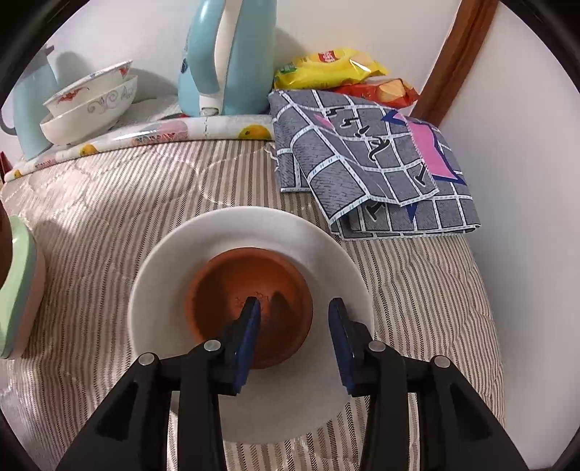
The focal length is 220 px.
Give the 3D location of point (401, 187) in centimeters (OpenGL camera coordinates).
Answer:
(11.8, 6.6, -22.0)

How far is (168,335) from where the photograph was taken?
0.097m

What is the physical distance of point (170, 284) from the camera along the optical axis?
10.6cm

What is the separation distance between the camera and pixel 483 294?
211 millimetres

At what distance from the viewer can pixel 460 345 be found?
169 mm

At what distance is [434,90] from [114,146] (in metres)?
0.610

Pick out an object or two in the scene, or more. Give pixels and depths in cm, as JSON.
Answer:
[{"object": "folded grey checked cloth", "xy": [369, 163], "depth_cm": 21.2}, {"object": "white bowl", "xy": [174, 253], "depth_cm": 10.8}]

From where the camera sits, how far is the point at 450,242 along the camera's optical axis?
0.240 meters

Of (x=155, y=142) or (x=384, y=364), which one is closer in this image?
(x=384, y=364)

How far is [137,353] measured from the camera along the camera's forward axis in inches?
2.87

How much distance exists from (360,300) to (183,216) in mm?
161

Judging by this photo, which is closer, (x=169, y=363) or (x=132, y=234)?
(x=169, y=363)

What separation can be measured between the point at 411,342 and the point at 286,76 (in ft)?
1.214

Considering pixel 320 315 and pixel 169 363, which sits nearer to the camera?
pixel 169 363

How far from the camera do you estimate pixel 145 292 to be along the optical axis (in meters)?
0.091

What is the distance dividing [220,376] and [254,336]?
0.111 ft

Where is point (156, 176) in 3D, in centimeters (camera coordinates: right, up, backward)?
(-14.9, 7.6, -20.0)

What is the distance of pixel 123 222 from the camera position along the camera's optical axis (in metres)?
0.166
